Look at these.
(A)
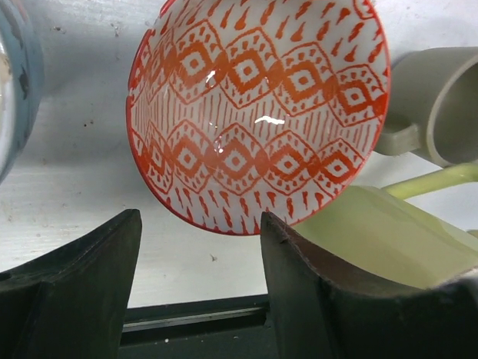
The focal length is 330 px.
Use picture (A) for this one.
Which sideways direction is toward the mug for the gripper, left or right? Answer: right
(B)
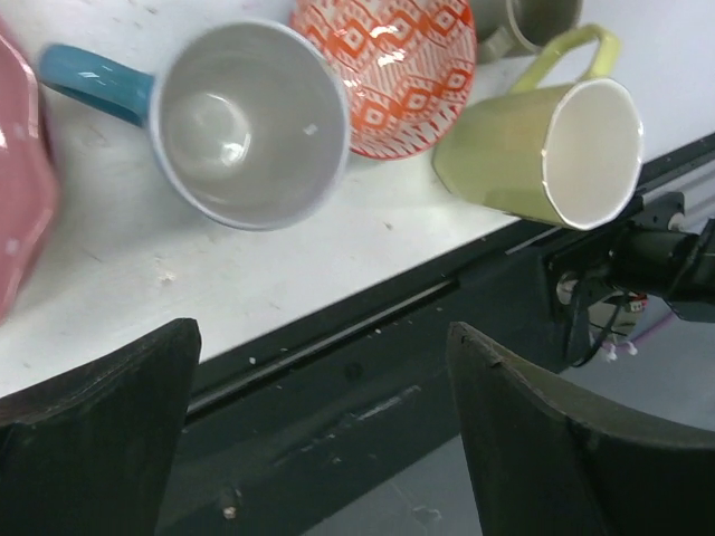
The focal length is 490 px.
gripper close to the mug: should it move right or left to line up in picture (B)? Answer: right
